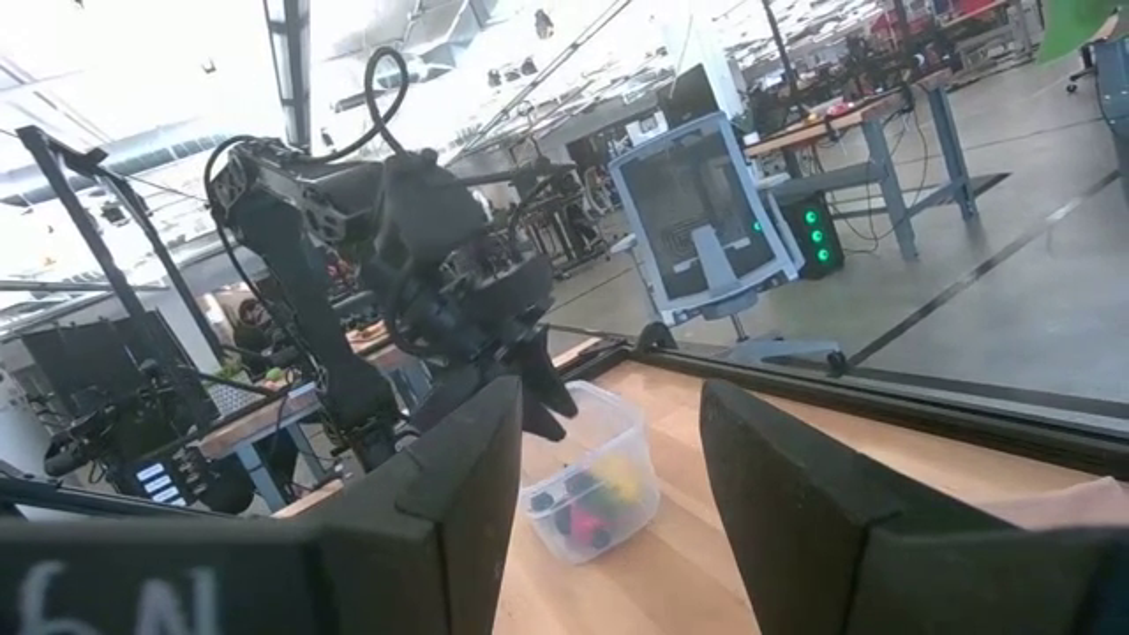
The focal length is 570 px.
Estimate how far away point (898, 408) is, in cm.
44.7
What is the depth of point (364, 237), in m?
0.458
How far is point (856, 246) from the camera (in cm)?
375.4
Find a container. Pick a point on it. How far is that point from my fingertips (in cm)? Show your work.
Where the fingertips would meet: pixel (618, 409), depth ≈ 10.9 cm
Container: pixel (590, 484), depth ≈ 42.6 cm
Forward = object depth - fingertip depth = 42.6 - 10.9 = 31.7 cm
Right of the fingertips ≈ 1.0 cm
Down from the fingertips ≈ 11.0 cm
Distance = √(forward² + right² + down²) = √(31.7² + 1.0² + 11.0²) = 33.6 cm
